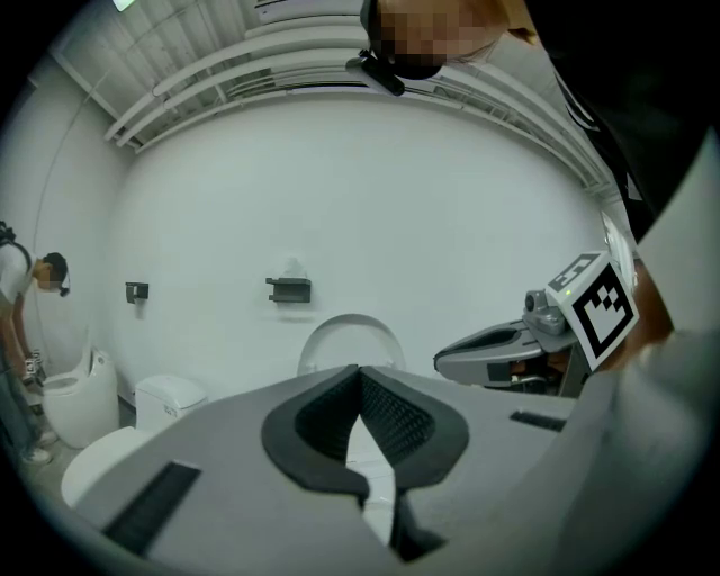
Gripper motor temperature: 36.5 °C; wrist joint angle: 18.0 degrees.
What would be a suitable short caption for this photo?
Handheld grippers in a room with toilets
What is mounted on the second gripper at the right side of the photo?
A white cube with black-and-white markers
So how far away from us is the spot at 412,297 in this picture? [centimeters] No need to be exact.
79 centimeters
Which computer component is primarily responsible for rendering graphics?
The graphics processing unit (GPU)
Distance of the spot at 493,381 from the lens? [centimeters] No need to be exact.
12 centimeters
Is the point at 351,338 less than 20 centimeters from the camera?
nope
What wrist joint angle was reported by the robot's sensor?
18.0 degrees
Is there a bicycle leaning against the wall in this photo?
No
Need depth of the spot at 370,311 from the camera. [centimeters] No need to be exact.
77 centimeters
